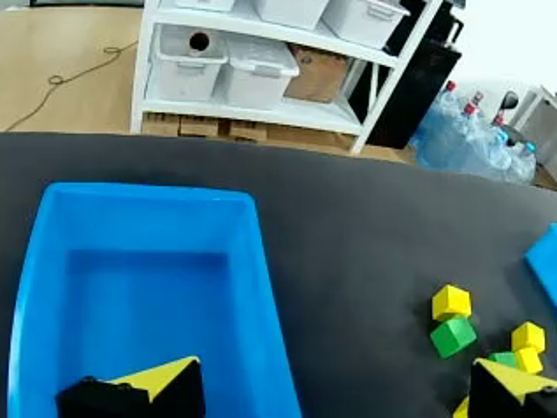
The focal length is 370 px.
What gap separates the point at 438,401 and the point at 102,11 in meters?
3.095

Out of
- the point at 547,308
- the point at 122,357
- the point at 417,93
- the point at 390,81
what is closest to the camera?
the point at 122,357

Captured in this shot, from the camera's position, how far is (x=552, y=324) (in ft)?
1.312

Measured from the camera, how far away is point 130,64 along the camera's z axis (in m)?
1.897

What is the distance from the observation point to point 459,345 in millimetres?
306

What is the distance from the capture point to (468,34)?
1980 millimetres

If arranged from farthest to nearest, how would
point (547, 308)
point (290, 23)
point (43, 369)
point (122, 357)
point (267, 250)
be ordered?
point (290, 23) > point (547, 308) > point (267, 250) > point (122, 357) > point (43, 369)

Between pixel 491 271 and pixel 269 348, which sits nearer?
pixel 269 348

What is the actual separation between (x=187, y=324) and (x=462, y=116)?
192.4 cm

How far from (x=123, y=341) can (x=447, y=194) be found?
1.621 ft

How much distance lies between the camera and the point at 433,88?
70.20 inches

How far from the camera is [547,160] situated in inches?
97.95

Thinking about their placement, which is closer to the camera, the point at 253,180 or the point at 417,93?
the point at 253,180

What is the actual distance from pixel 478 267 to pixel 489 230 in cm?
10.2

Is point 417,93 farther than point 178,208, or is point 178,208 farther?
point 417,93

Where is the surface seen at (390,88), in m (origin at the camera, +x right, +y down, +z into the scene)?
(0.526, -0.589, 1.663)

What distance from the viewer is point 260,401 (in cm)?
23.1

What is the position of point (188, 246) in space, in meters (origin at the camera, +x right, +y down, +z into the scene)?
(-0.080, 0.032, 0.320)

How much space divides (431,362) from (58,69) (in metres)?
2.180

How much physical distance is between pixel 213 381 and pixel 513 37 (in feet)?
9.051

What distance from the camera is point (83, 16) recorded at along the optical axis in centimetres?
222.2

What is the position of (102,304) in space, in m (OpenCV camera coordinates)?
(-0.144, 0.074, 0.268)

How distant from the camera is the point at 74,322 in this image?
0.250 metres
